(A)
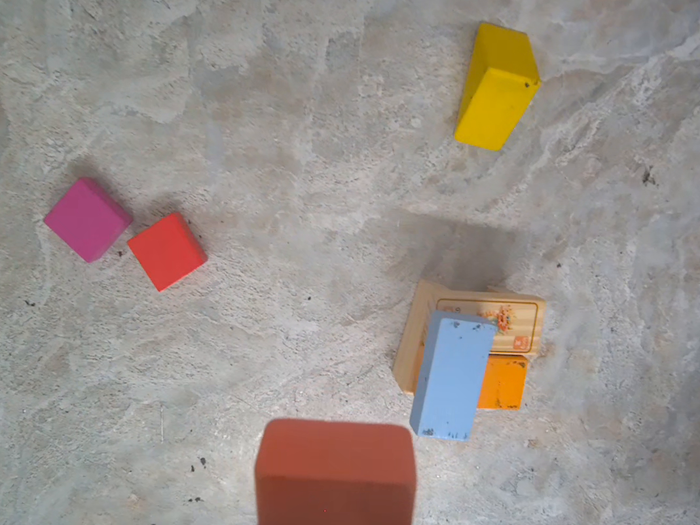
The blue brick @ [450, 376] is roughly 3.3 centimetres across.
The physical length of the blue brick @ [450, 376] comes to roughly 6.2 centimetres.
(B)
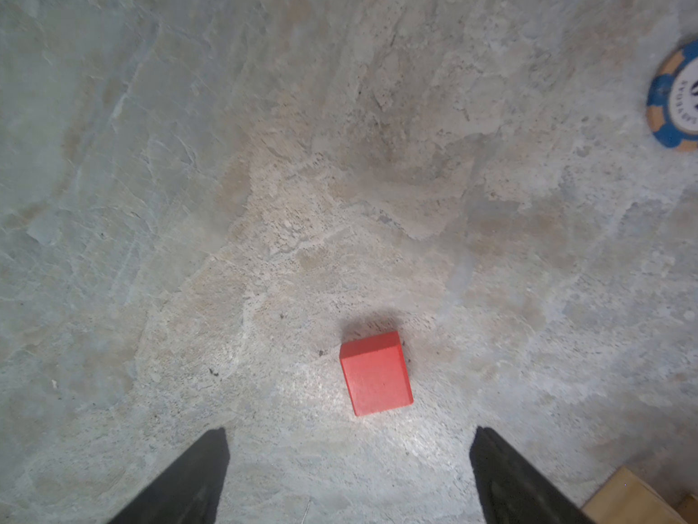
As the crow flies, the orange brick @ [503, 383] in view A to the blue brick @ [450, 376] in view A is 4.1 centimetres.
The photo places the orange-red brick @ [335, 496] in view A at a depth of 8.0 centimetres.
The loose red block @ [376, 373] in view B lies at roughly 14.2 centimetres from the camera.
